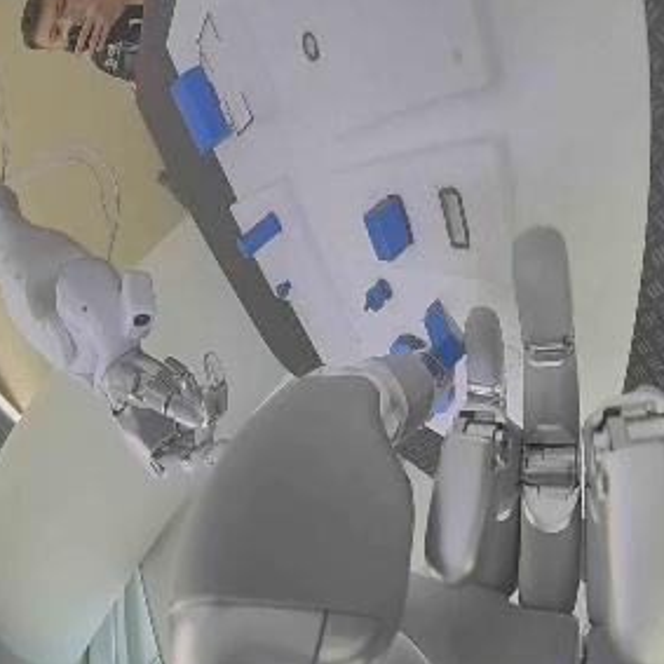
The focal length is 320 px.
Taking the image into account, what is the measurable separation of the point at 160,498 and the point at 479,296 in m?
1.82

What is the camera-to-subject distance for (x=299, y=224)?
258mm

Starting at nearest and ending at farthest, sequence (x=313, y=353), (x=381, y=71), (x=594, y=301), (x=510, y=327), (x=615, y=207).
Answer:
(x=615, y=207)
(x=594, y=301)
(x=381, y=71)
(x=510, y=327)
(x=313, y=353)

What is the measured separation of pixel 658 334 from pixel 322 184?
200 mm

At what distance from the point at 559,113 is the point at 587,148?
0.01 m

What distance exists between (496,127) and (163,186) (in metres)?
3.17

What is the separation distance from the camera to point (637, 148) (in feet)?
0.20

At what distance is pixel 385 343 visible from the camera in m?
0.28

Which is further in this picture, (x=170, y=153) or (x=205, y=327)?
(x=205, y=327)

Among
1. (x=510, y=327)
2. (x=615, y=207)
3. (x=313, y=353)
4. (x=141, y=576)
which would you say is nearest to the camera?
(x=615, y=207)

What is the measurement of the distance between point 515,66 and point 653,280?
78 millimetres

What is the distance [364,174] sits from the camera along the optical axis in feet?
0.54

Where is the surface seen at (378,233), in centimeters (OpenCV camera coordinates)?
(2.1, -3.8, 15.1)

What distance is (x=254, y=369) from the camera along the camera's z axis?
73.42 inches

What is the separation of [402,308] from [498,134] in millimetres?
131

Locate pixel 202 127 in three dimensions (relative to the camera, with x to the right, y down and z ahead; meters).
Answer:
(-0.118, -0.144, 0.263)

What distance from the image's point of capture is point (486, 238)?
0.398 feet

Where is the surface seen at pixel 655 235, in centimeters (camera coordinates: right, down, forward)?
(10.4, -3.2, 6.9)

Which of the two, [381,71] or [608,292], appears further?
[381,71]

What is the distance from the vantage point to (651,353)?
0.09m

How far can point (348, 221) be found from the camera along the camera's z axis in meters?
0.21

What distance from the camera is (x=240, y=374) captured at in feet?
5.89

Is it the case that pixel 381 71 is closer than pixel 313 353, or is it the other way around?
pixel 381 71
